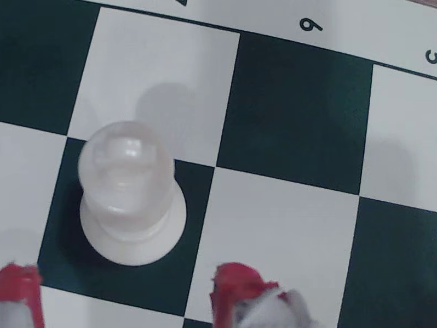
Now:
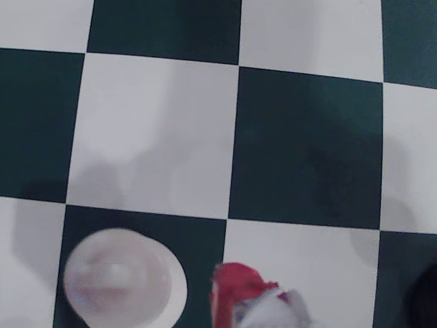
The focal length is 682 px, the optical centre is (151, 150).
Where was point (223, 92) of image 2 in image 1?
[341, 220]
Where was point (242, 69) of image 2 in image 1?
[362, 200]
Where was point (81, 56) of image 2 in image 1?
[210, 170]
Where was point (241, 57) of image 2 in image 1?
[362, 188]
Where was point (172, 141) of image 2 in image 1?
[291, 265]
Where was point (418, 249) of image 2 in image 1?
out of view
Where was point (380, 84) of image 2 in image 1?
out of view
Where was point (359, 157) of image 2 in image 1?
out of view
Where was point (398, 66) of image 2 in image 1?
out of view
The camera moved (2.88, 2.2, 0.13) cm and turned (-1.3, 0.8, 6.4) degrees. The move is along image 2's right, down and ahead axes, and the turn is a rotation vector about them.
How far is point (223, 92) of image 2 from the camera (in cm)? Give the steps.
Same point in image 1: (341, 220)
Lens distortion: too large to triangulate
Estimated depth ≈ 16.0 cm
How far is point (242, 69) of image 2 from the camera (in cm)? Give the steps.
Same point in image 1: (362, 200)
Lens distortion: too large to triangulate
Estimated depth ≈ 16.1 cm
